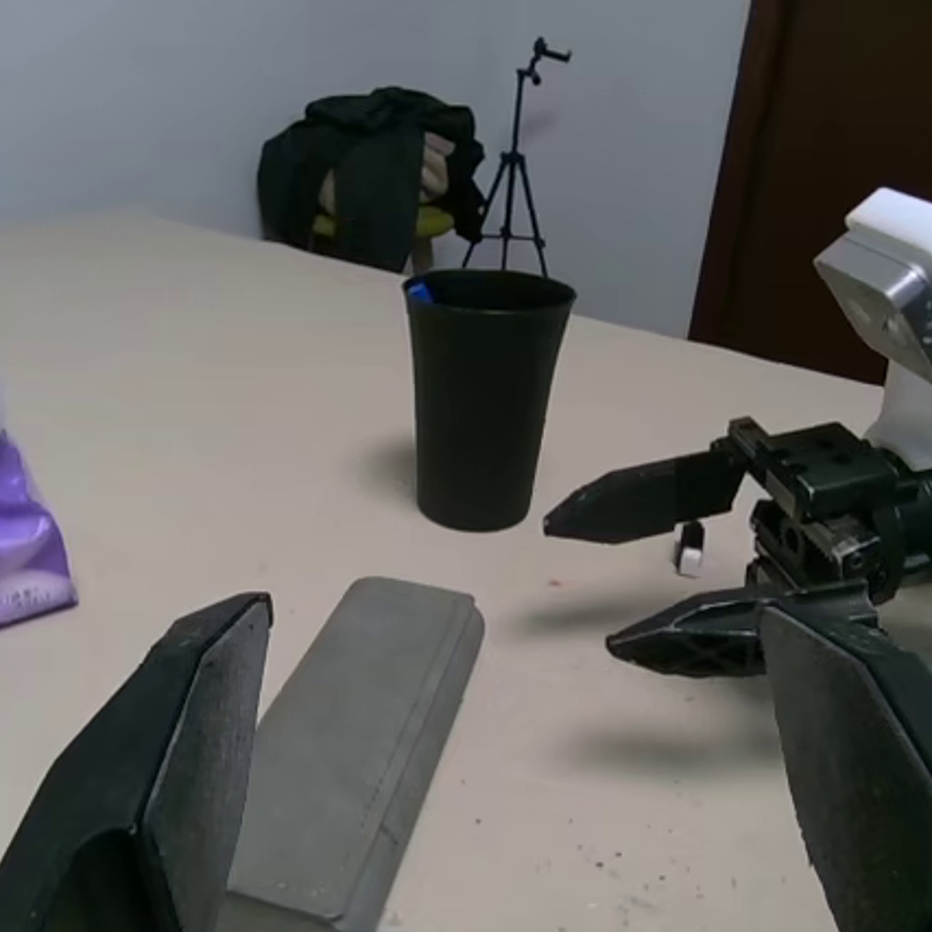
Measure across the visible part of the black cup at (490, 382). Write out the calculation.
Physical span ≈ 13.1 cm
Opposite edges: (490, 271), (490, 529)
Apparent span = 529 - 271 = 258 px
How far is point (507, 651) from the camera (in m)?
0.35
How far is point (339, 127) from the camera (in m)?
1.68
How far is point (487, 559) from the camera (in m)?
0.41
